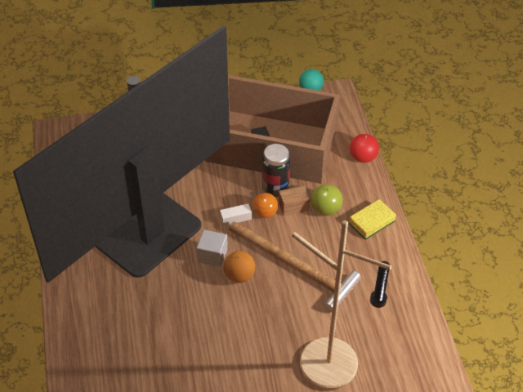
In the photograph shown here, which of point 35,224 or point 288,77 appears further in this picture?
point 288,77

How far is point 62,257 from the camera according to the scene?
6.400ft

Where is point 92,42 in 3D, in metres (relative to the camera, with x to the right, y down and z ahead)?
(-0.717, -0.655, 3.914)

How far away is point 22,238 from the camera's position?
3223mm

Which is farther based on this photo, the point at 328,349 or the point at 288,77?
the point at 288,77

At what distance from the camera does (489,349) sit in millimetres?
2941

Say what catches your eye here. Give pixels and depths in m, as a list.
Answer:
- bolt [380,287]: 1.660 m
- cube [212,248]: 2.078 m

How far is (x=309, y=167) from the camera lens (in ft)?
7.367

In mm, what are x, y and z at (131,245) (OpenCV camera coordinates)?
(-301, 115, 2141)

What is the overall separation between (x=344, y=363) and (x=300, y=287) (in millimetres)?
221

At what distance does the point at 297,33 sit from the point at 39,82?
1.103 m

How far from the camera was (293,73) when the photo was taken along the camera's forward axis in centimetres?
378.8

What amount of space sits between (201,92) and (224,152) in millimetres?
284

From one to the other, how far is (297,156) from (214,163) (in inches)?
8.90

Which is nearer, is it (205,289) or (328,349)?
(328,349)

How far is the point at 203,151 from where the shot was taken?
2166 mm

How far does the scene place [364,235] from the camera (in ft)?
7.088

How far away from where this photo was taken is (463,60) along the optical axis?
3.845 metres
